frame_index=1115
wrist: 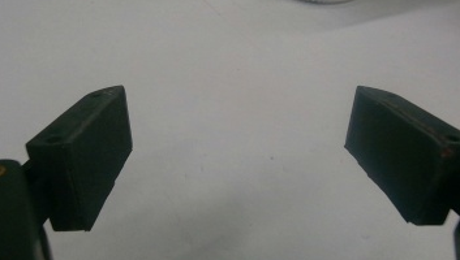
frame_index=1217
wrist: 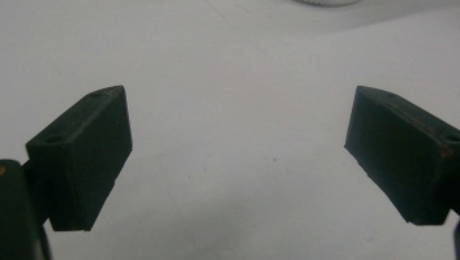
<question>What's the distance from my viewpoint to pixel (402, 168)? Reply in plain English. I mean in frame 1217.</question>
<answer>I'd estimate 8.4 cm.</answer>
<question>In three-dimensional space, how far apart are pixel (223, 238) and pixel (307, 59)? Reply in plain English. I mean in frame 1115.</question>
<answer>Close to 17.2 cm.</answer>
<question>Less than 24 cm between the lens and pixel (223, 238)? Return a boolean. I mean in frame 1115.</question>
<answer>True</answer>
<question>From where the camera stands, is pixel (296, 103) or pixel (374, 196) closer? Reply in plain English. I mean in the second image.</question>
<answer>Pixel (374, 196), it seems.</answer>
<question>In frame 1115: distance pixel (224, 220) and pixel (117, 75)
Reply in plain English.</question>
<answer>Approximately 13.3 cm.</answer>
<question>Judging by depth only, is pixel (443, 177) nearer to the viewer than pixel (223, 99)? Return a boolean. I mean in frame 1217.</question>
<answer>True</answer>
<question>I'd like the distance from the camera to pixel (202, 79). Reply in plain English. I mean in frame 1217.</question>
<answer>Close to 21.4 cm.</answer>
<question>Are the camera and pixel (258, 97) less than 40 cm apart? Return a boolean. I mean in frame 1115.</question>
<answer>True</answer>
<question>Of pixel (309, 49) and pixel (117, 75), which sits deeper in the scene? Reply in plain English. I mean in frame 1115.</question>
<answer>I'd go with pixel (309, 49).</answer>
